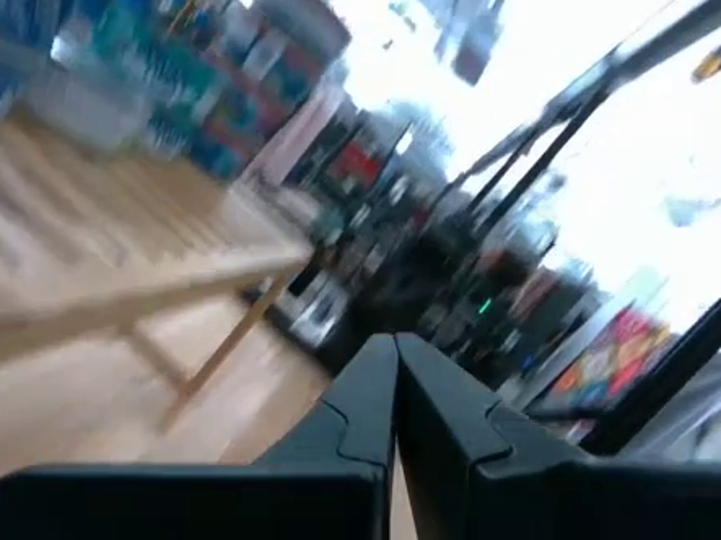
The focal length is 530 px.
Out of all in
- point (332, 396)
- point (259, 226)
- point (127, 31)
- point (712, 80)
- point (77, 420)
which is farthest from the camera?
point (712, 80)

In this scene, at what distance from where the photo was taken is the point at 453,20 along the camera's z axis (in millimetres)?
3144

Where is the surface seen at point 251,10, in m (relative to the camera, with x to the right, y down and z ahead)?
(-0.082, -0.194, 0.390)

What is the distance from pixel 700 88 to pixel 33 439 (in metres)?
3.278

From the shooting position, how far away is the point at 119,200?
0.767ft

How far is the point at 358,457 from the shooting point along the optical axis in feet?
0.189

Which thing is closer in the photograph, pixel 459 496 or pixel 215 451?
pixel 459 496

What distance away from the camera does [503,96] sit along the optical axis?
3.455m

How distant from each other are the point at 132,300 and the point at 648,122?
342.8 cm

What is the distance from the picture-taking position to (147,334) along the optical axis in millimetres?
500

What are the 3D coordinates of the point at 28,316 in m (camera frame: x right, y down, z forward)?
(-0.082, 0.011, 0.127)

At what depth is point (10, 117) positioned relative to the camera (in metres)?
0.221

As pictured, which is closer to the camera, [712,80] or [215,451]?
[215,451]

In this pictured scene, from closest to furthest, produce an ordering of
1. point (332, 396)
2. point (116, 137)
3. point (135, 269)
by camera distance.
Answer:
point (332, 396) → point (135, 269) → point (116, 137)

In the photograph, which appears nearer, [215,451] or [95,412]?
[95,412]

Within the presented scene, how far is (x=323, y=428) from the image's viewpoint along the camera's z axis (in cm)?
6.6

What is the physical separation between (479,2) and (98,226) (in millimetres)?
3329

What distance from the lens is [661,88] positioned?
112.68 inches

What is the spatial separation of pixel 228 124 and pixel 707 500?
1.359ft

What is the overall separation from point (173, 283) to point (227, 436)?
29.6 centimetres

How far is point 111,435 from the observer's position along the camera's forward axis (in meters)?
0.363

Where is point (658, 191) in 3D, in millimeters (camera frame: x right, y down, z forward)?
(1835, -487, 3268)

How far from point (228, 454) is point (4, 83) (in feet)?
1.121
